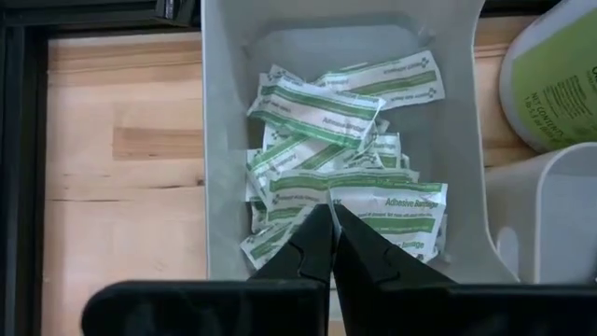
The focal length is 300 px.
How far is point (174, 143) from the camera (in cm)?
21.6
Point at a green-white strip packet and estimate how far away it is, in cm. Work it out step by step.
Location: (318, 112)
Edge pixels: (258, 94), (372, 125)
Size in pixels = √((372 − 258)² + (125 − 94)²) = 118 px
Actual size ≈ 7.7 cm
Depth = focal length × actual size ÷ size in pixels = 300 × 7.7 ÷ 118 = 19.6 cm
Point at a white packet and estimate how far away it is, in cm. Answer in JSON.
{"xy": [403, 79], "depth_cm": 18.9}
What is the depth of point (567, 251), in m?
0.20
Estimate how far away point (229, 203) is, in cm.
15.8
